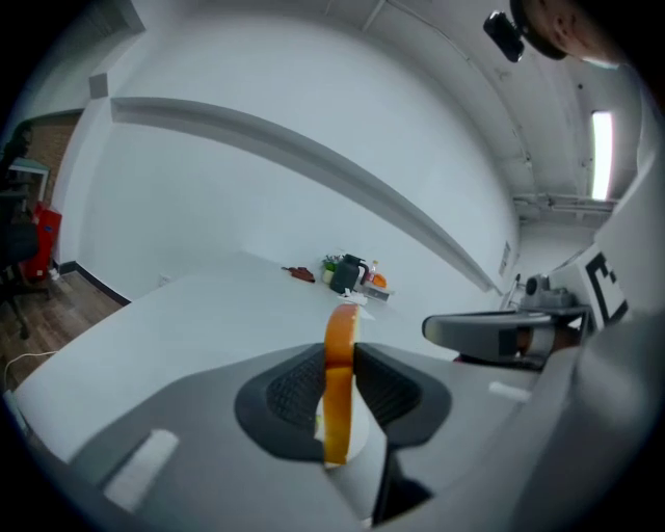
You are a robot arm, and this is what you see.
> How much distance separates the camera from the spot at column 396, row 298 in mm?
1244
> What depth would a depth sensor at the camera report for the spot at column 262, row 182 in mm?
767
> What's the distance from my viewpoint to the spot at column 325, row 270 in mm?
920
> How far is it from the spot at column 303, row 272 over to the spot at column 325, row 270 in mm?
135
